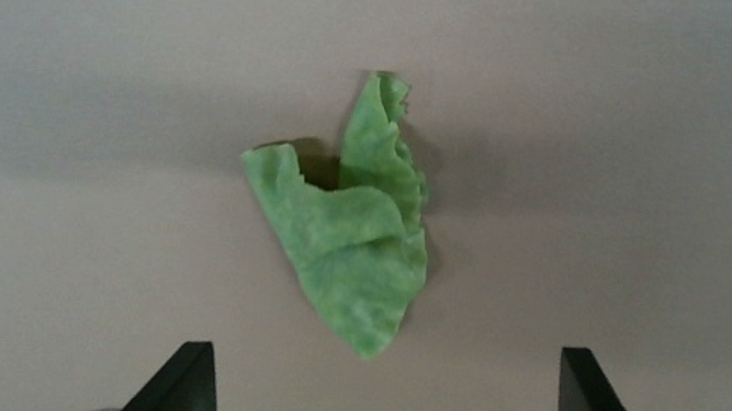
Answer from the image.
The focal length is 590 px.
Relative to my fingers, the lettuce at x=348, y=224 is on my left.
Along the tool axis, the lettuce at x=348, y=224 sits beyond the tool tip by 7.6 cm.
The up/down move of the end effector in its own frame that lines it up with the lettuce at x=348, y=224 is 2.7 cm up.
